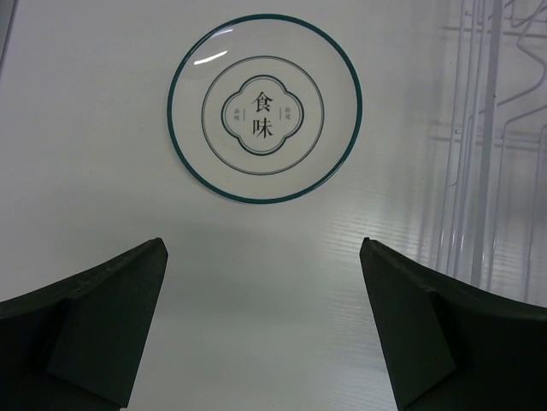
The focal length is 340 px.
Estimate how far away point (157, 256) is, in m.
0.142
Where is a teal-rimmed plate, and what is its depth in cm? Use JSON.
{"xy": [265, 103], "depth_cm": 32.5}
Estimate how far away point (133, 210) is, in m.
0.324
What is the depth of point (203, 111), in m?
0.328
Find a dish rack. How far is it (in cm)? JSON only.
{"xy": [492, 237], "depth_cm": 30.2}
